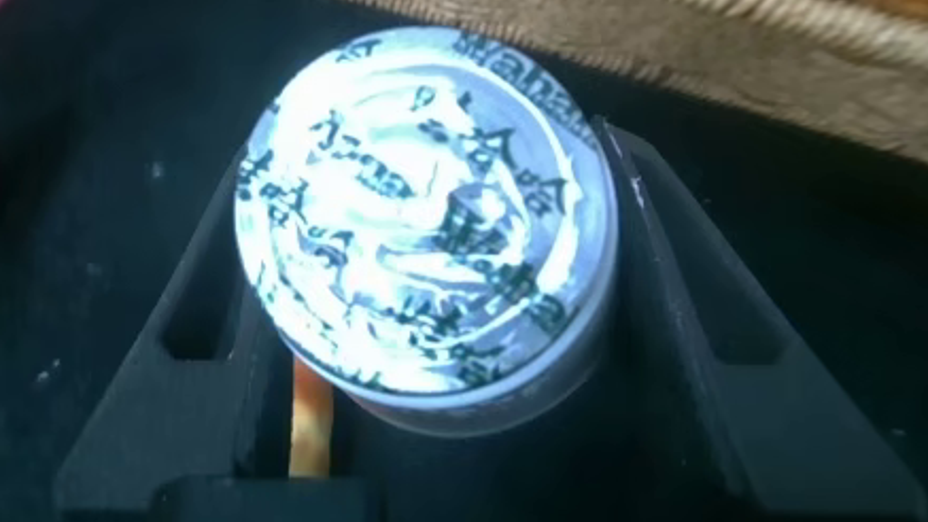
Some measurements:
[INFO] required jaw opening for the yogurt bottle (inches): 1.9
